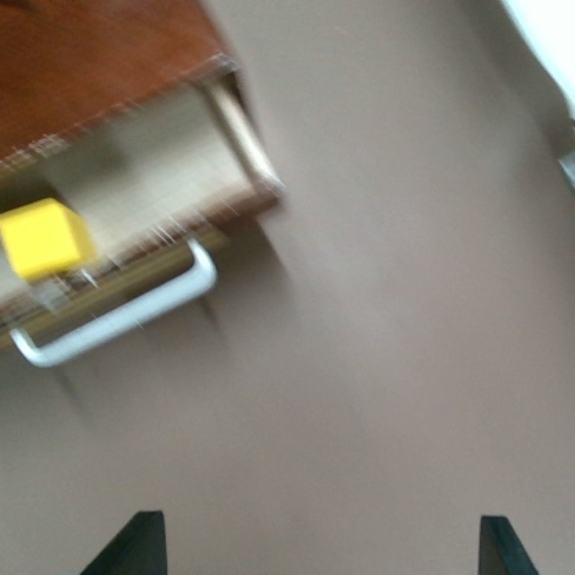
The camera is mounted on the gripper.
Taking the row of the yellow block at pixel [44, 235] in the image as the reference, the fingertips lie below it.
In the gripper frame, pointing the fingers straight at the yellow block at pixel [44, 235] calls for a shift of 232 mm left and 106 mm up.
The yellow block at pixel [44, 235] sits 366 mm from the gripper's fingertips.
